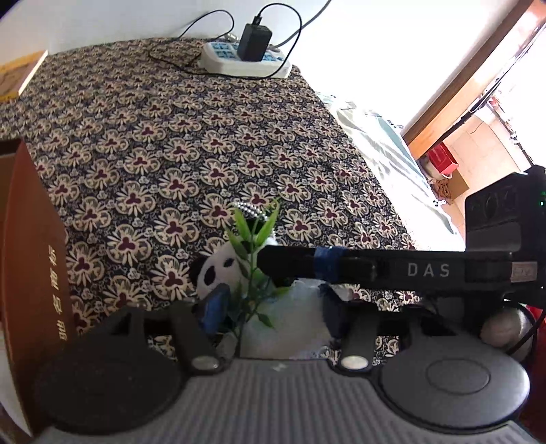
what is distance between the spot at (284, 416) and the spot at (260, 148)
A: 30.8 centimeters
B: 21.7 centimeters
A
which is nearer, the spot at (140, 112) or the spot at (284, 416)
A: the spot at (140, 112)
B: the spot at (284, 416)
B
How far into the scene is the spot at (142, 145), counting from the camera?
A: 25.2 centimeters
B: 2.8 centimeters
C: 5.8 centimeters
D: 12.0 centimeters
A
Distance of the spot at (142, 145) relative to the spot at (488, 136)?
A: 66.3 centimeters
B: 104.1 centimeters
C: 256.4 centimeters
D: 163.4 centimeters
C
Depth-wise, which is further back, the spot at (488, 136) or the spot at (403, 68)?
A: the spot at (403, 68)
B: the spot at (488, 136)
B
